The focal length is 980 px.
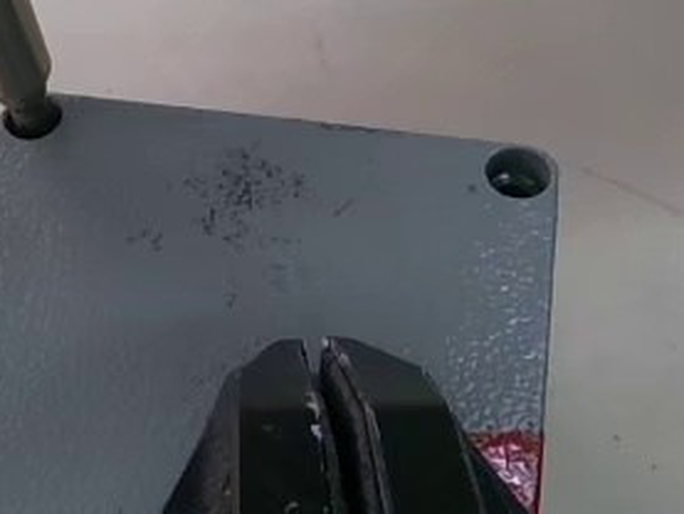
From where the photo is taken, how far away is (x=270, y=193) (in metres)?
0.12

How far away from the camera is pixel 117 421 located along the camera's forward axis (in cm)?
9.9

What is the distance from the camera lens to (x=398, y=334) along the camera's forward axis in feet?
0.36

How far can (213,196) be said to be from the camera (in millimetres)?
119

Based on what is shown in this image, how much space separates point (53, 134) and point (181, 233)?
22 millimetres

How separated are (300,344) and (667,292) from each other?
0.10 metres

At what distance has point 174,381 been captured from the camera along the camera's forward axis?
0.10 metres

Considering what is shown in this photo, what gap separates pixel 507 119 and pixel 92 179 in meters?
0.10

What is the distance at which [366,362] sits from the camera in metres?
0.09

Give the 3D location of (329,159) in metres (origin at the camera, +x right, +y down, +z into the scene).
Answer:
(-0.002, -0.012, 0.123)

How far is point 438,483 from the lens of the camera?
7.0 centimetres

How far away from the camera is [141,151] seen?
121 millimetres

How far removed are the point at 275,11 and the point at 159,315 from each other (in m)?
0.12

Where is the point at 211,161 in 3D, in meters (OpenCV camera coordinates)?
(-0.017, -0.012, 0.122)

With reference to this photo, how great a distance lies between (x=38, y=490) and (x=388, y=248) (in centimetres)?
4.8

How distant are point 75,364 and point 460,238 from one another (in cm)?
4.7

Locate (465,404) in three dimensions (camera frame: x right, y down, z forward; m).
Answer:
(0.013, 0.015, 0.103)

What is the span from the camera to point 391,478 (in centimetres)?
7.0
